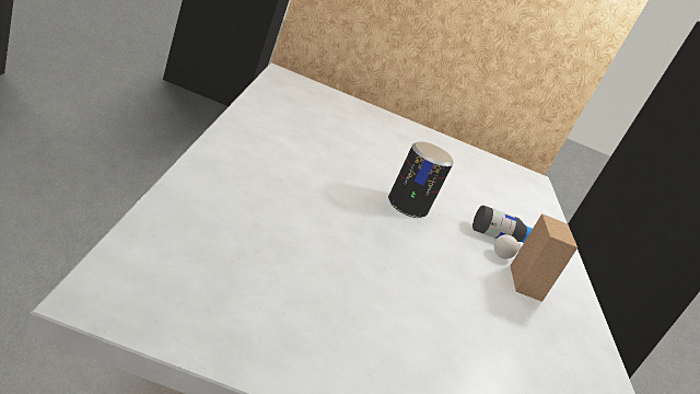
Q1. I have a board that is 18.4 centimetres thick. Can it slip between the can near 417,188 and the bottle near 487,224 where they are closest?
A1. no

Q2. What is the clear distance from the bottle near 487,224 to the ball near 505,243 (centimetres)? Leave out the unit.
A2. 2.0

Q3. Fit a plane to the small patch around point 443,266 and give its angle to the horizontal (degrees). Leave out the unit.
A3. 0

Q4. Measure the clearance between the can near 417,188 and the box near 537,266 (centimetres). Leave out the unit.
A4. 15.9

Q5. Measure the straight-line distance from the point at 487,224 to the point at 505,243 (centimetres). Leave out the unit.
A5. 5.8

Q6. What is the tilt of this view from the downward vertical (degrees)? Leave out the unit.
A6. 64

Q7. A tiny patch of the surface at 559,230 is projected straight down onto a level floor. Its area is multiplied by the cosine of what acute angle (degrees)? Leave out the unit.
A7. 0

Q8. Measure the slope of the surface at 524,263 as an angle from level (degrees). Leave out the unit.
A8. 90

